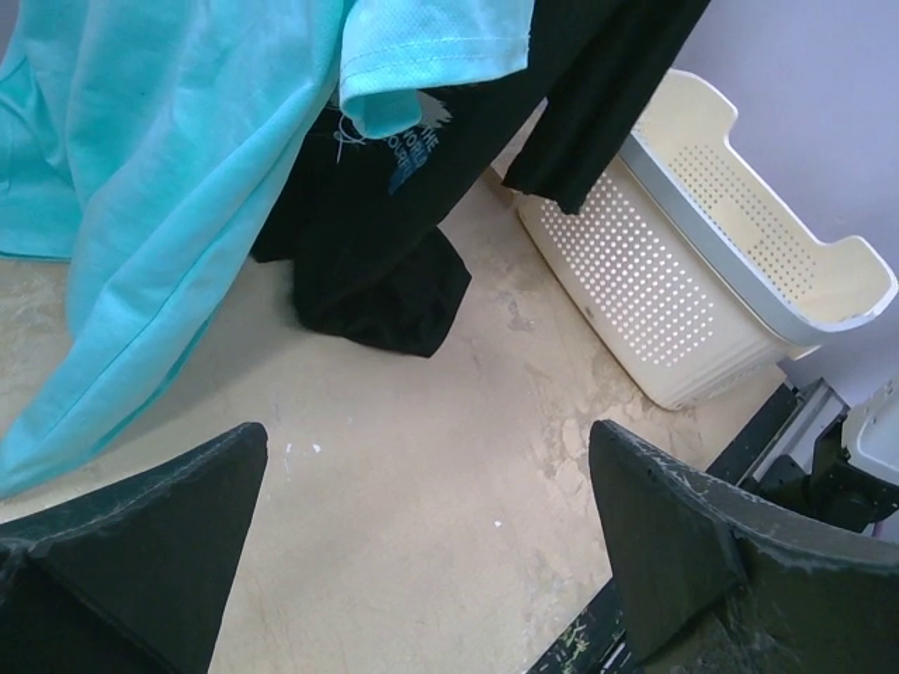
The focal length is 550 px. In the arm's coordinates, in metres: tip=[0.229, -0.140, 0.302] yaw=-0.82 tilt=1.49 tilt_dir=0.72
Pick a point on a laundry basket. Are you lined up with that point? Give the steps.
Laundry basket: at (700, 280)
Spot straight below the gripper: (277, 624)
Offset right in the picture ≈ 0.315 m
Offset up in the picture ≈ 0.289 m
Picture right, in the arm's axes = (cos(yaw), sin(yaw)) = (cos(-0.82), sin(-0.82)) = (0.682, -0.731)
Picture up, in the arm's axes = (-sin(yaw), cos(yaw)) = (0.731, 0.682)
Move = offset right × picture right + offset up × picture up = 0.315 × (0.682, -0.731) + 0.289 × (0.731, 0.682) = (0.426, -0.033) m
Target = tip + move = (0.229, -0.140) + (0.426, -0.033) = (0.655, -0.173) m
Length of the move = √(0.426² + (-0.033)²) = 0.427 m
Lined up (within 0.02 m)? 0.427 ≥ 0.02, so no
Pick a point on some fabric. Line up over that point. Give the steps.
Fabric: at (158, 118)
Spot straight below the gripper: (277, 624)
Offset right in the picture ≈ -0.143 m
Offset up in the picture ≈ 0.240 m
Picture right, in the arm's axes = (cos(yaw), sin(yaw)) = (cos(-0.82), sin(-0.82)) = (0.682, -0.731)
Picture up, in the arm's axes = (-sin(yaw), cos(yaw)) = (0.731, 0.682)
Move = offset right × picture right + offset up × picture up = -0.143 × (0.682, -0.731) + 0.240 × (0.731, 0.682) = (0.078, 0.268) m
Target = tip + move = (0.229, -0.140) + (0.078, 0.268) = (0.307, 0.128) m
Length of the move = √(0.078² + 0.268²) = 0.279 m
Lined up before the move (within 0.02 m)? 0.279 ≥ 0.02, so no
